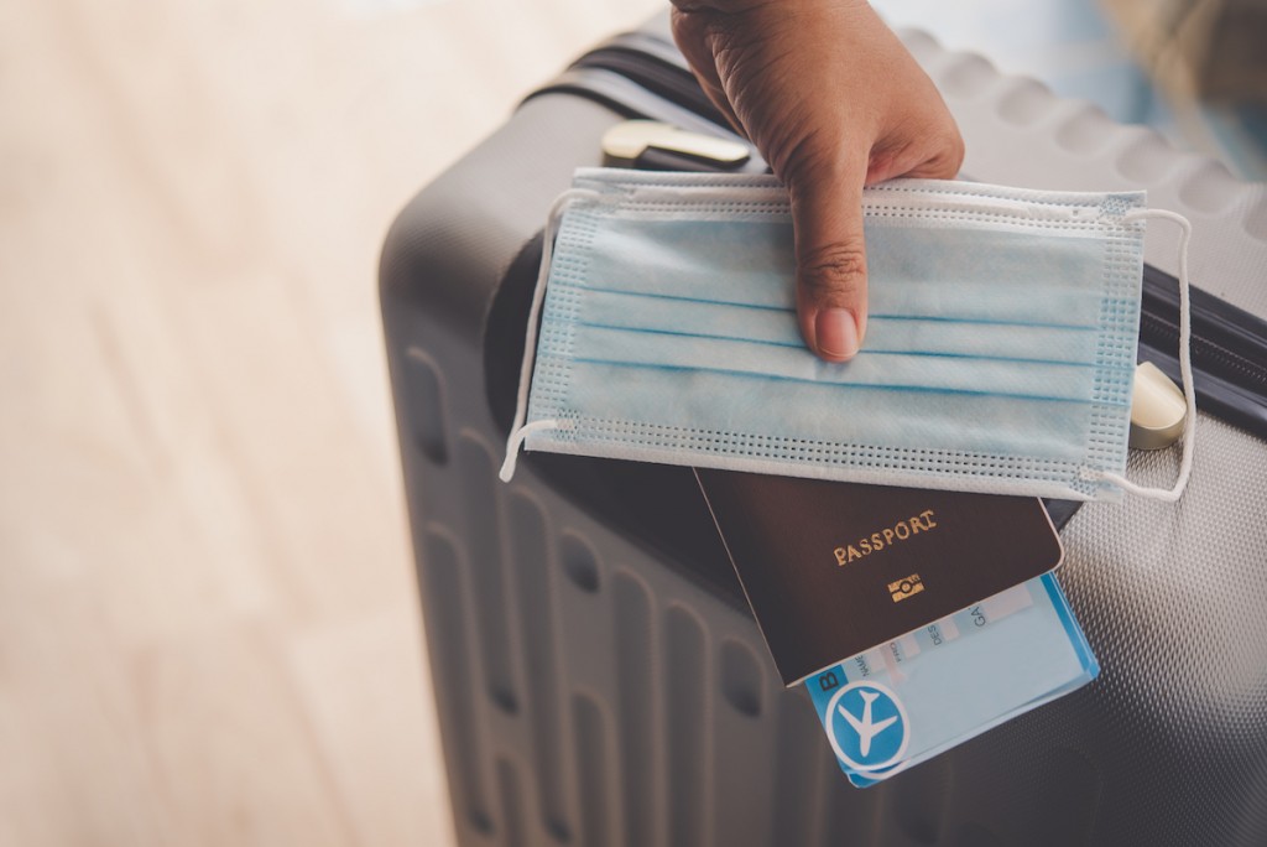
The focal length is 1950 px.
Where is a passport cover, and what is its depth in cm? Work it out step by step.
Location: (867, 560)
Edges: (731, 562), (1060, 551)
Size in the image = √((1060 - 731)² + (562 - 551)²) = 329 px
Real size ≈ 9.5 cm
Distance = focal length · real size / size in the image = 1950 · 9.5 / 329 = 56.3 cm
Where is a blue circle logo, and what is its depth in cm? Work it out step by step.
Location: (866, 727)
Edges: (849, 684), (886, 768)
Size in the image = √((886 - 849)² + (768 - 684)²) = 92 px
Real size ≈ 2.6 cm
Distance = focal length · real size / size in the image = 1950 · 2.6 / 92 = 55.1 cm
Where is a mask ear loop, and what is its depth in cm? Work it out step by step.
Location: (532, 339)
Edges: (510, 479), (563, 193)
Size in the image = √((563 - 510)² + (479 - 193)²) = 291 px
Real size ≈ 9.0 cm
Distance = focal length · real size / size in the image = 1950 · 9.0 / 291 = 60.3 cm
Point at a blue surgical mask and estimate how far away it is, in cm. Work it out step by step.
Location: (917, 378)
Edges: (532, 322), (1185, 353)
Size in the image = √((1185 - 532)² + (353 - 322)²) = 654 px
Real size ≈ 19.6 cm
Distance = focal length · real size / size in the image = 1950 · 19.6 / 654 = 58.4 cm
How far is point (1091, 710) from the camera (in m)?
0.549
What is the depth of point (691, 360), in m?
0.589
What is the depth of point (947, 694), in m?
0.558
